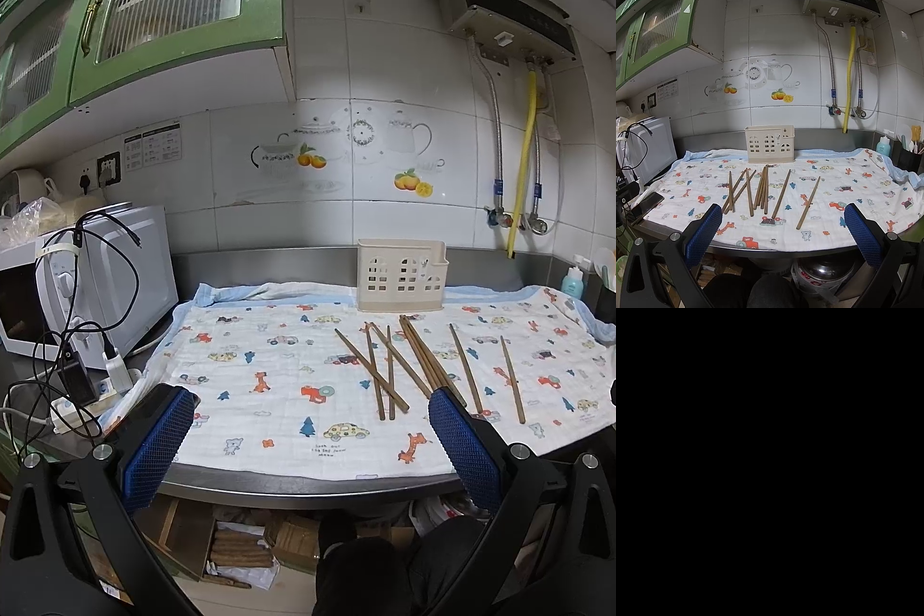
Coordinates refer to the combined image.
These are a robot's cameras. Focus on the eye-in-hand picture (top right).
(1) I want the one farther from the camera, the surface at [798, 54] or the surface at [677, 212]. Reply in plain English.
Solution: It would be the surface at [798, 54].
(2) For this image, determine the depth of the surface at [685, 59]. No need to be exact. Reply in plain English.
Solution: That's 17 inches.
(3) Which object has the greater depth, the surface at [759, 55] or the surface at [779, 204]? Reply in plain English.
Solution: The surface at [759, 55] is farther.
(4) How far is the surface at [895, 207] from where the picture was taken? No need to be exact. Reply in plain English.
Solution: Maybe 11 inches.
